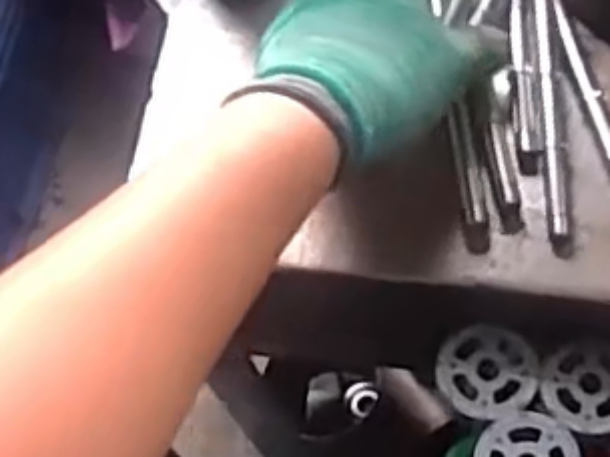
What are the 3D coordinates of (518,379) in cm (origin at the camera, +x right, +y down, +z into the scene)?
(10.7, 7.6, 55.5)

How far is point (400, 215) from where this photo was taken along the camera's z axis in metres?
0.556

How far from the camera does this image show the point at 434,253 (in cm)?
55.1

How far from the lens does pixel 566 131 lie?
0.558 m

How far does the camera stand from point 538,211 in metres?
0.549

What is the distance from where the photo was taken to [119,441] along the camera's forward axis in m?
0.418

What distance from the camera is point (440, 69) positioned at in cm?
49.6

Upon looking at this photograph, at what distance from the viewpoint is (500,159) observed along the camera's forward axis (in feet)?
1.816

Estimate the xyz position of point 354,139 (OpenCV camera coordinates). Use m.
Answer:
(0.022, -0.037, 0.478)

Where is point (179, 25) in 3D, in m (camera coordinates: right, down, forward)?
(-0.063, -0.107, 0.637)

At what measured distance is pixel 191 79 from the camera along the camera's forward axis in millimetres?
618

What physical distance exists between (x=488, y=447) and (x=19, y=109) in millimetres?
632

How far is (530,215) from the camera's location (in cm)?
54.9

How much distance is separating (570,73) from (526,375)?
15.5 cm
